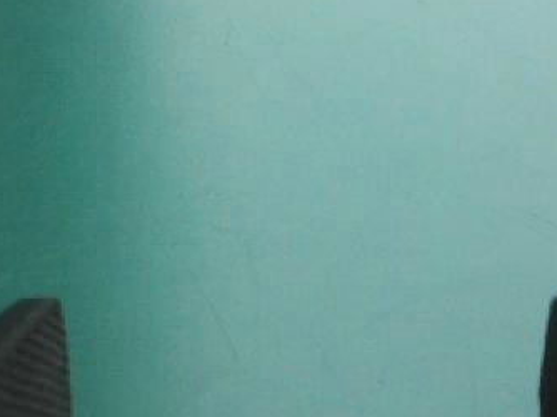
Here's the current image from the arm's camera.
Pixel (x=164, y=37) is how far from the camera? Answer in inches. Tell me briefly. Around 11.1 inches.
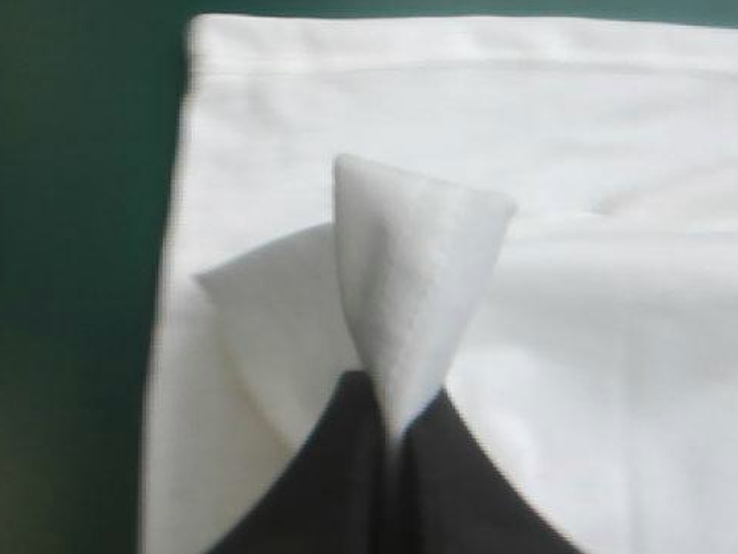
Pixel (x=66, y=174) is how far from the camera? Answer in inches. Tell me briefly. Around 9.9 inches.
